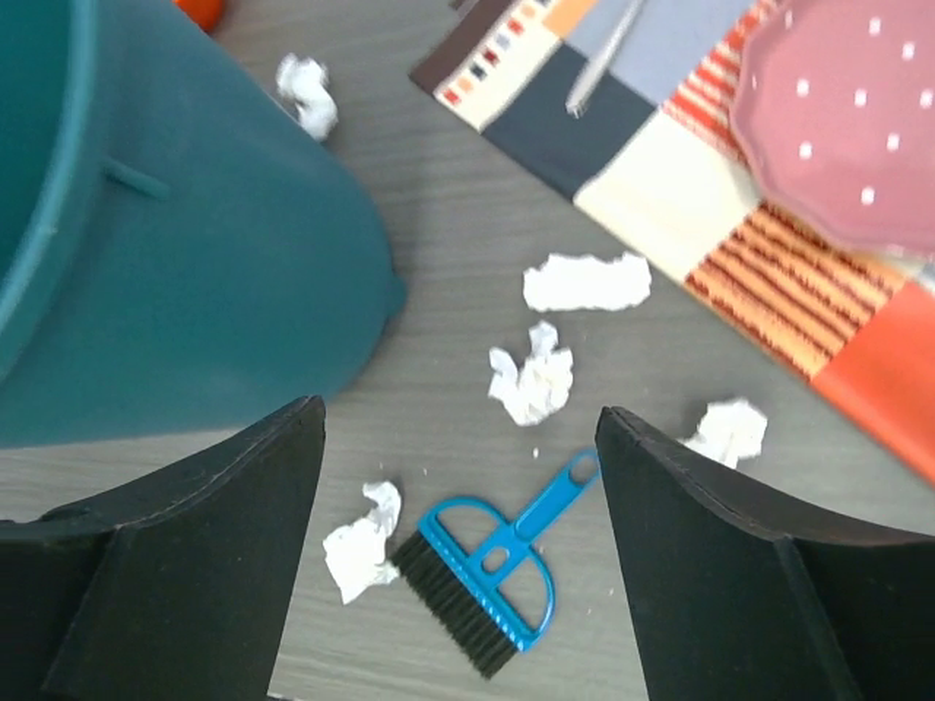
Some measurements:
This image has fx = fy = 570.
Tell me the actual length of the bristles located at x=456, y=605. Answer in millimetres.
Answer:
99 mm
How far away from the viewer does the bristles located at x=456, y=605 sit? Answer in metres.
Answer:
0.378 m
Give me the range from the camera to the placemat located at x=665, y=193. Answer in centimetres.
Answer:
37.1 cm
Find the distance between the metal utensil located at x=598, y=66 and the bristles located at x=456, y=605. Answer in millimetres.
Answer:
381 mm
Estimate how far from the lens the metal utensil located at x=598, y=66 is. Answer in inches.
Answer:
15.6 in
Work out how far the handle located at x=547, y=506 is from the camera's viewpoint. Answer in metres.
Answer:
0.370 m
